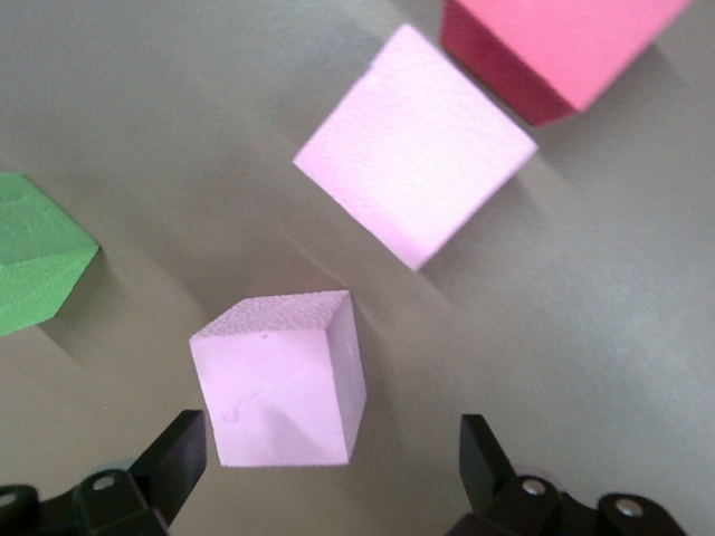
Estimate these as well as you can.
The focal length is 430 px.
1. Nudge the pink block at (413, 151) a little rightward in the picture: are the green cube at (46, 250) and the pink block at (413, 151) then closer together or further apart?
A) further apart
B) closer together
A
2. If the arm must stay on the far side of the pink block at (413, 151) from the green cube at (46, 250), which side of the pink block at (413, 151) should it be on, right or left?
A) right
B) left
A
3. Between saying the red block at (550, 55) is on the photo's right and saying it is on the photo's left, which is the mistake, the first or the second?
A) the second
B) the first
A
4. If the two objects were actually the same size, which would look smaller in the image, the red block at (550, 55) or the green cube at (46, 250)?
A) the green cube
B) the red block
A
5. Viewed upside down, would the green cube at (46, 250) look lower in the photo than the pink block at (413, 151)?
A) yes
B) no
B
